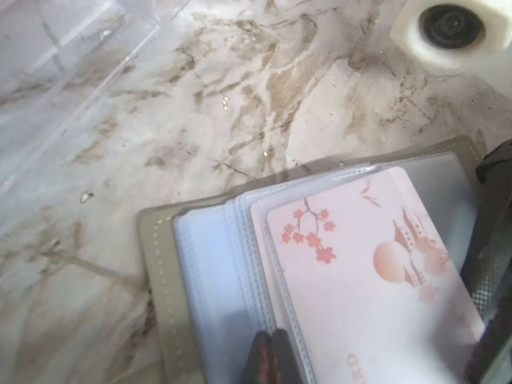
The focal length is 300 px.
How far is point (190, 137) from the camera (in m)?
0.121
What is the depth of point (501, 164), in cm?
12.4
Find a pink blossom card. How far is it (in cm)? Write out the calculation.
Location: (388, 320)
Opposite edges: (304, 348), (467, 292)
Apparent size = sqrt((467 - 304)^2 + (348 - 292)^2) = 172 px
True size: about 5.5 cm
Depth = focal length * true size / apparent size = 300 * 5.5 / 172 = 9.6 cm
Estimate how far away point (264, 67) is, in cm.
14.4
